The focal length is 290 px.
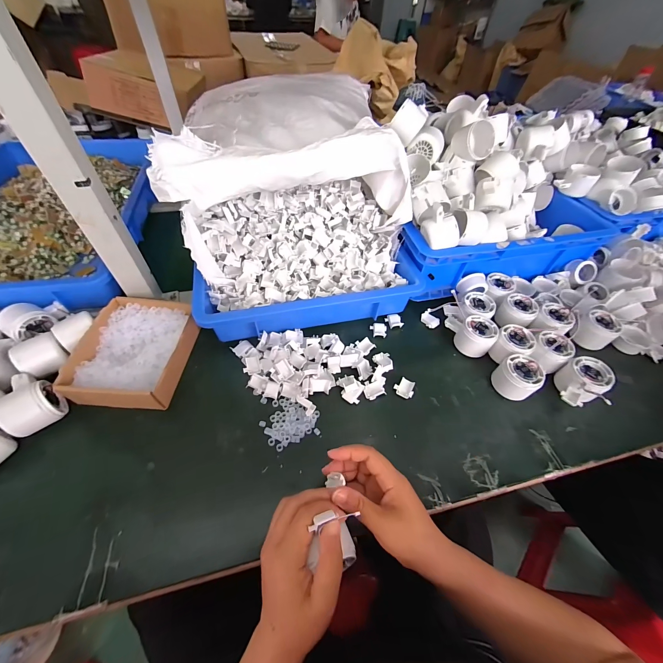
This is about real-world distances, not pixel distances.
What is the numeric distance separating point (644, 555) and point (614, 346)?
484mm

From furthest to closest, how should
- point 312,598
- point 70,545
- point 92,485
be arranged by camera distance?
point 92,485
point 70,545
point 312,598

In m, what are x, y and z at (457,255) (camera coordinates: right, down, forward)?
(0.216, -0.130, 0.495)

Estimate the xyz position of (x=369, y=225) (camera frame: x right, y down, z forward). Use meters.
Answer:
(0.068, -0.189, 0.512)

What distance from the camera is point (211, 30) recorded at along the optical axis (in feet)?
3.691

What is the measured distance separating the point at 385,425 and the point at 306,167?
1.218ft

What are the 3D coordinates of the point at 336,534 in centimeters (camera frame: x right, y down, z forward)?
(0.5, 18.5, 26.2)

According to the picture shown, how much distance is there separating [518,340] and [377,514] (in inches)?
14.12

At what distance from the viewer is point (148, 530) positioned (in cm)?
32.5

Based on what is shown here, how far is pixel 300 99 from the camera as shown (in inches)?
19.62

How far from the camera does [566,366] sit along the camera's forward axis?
458 mm

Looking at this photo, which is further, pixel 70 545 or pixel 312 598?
pixel 70 545

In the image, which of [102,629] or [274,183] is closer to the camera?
[274,183]

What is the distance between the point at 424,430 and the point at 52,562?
1.514 feet

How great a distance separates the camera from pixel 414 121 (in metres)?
0.476

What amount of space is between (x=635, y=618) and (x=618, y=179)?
0.873 meters

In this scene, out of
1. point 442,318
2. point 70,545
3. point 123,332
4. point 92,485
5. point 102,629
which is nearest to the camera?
point 70,545

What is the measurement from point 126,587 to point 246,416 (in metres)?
0.204

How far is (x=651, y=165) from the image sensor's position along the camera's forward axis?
2.469 feet

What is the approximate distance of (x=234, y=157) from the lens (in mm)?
370

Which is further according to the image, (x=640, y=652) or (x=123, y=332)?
(x=640, y=652)

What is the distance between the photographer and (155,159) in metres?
0.365

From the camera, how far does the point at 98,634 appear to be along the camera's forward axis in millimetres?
791
